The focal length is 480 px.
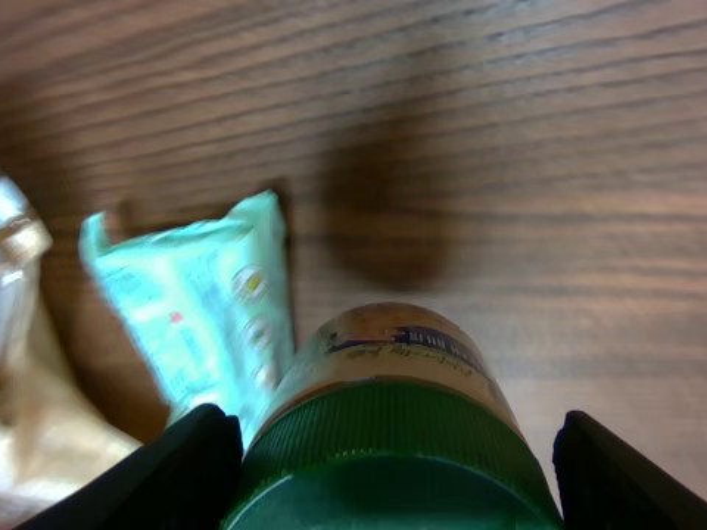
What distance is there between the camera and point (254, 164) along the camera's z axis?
19.2 centimetres

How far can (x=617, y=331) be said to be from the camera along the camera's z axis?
19.1 cm

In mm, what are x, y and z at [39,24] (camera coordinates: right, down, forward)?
(-117, -90, 187)

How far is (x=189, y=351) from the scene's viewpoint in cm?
20.2

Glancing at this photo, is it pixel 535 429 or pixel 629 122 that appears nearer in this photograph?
pixel 629 122

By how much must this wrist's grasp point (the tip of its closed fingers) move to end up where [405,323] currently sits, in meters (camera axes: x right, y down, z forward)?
(0.006, -0.020, 0.021)

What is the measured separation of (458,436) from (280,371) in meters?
0.12

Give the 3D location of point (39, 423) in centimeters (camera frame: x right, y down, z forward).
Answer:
(-12.4, 6.3, 19.8)

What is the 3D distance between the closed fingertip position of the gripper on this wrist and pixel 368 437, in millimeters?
20

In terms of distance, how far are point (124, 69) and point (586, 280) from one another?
0.20 m

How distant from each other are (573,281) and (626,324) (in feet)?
0.10

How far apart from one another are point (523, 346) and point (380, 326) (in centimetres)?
11.2

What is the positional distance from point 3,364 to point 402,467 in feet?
0.59

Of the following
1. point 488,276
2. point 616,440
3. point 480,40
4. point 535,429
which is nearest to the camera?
point 616,440

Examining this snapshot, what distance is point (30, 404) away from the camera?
197 millimetres

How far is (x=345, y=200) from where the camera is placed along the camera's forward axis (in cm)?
19.1

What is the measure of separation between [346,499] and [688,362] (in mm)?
184

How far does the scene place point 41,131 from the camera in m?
0.20

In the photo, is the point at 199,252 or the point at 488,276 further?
the point at 488,276

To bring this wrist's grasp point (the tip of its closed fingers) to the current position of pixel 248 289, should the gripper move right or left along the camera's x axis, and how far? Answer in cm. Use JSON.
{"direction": "left", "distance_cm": 4.4}

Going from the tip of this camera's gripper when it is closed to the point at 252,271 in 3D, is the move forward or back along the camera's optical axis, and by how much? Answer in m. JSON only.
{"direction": "forward", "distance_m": 0.076}

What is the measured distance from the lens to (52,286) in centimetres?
22.9

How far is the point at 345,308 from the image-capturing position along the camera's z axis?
8.20 inches

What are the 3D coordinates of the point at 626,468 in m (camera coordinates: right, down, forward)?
(0.040, 0.030, 0.067)

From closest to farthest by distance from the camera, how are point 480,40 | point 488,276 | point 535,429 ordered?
point 480,40, point 488,276, point 535,429

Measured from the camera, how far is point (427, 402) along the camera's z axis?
0.09 metres

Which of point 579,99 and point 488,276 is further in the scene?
point 488,276
